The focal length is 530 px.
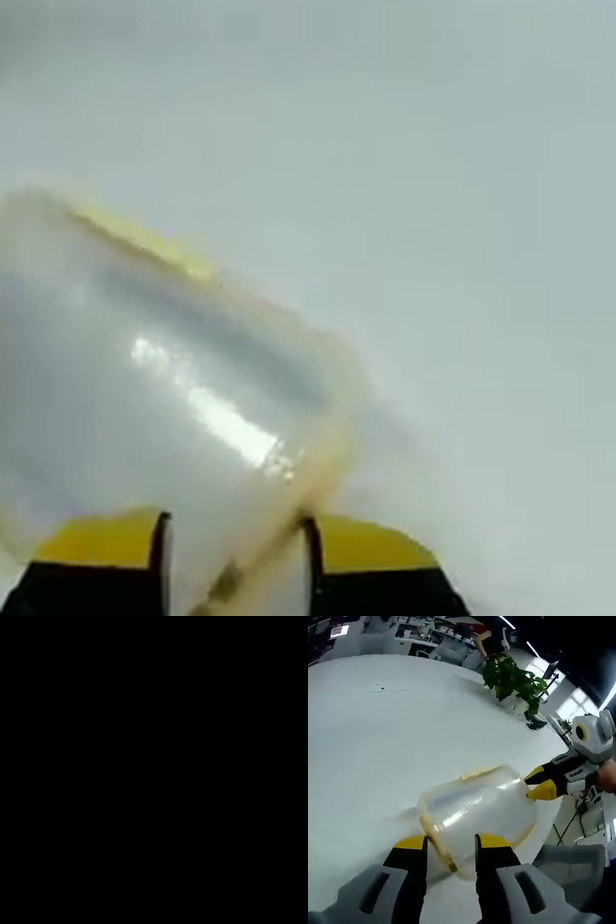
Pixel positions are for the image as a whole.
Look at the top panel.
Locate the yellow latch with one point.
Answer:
(228, 597)

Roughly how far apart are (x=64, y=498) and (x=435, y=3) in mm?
359

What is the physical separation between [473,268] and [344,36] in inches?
7.25

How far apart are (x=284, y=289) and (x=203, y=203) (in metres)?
0.070

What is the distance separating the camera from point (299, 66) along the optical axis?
305 mm

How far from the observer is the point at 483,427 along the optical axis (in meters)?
0.193

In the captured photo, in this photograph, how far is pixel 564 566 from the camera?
0.163 m

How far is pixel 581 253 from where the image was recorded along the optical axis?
0.706 feet

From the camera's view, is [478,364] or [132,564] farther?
[478,364]

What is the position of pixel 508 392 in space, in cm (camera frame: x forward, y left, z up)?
(19.7, -7.9, -3.4)

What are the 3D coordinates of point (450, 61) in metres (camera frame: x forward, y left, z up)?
(0.282, -0.088, 0.141)

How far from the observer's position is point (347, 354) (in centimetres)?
21.7

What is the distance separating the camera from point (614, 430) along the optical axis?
181 millimetres

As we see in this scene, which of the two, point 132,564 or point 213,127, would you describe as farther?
point 213,127

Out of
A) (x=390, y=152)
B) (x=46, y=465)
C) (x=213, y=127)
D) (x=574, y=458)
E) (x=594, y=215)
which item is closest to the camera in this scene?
(x=574, y=458)

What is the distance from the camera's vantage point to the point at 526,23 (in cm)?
28.7

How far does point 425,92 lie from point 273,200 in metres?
0.107

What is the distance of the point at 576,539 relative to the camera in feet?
0.547
